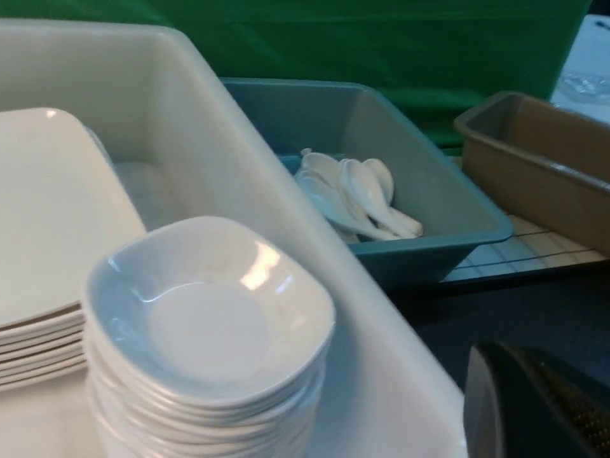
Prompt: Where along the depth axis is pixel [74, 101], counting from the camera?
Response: 561 millimeters

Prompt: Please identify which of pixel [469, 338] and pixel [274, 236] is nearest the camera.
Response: Pixel [274, 236]

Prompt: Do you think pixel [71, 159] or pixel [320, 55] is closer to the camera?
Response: Pixel [71, 159]

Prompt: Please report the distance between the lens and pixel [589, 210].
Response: 654 millimeters

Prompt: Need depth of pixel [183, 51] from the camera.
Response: 540 millimeters

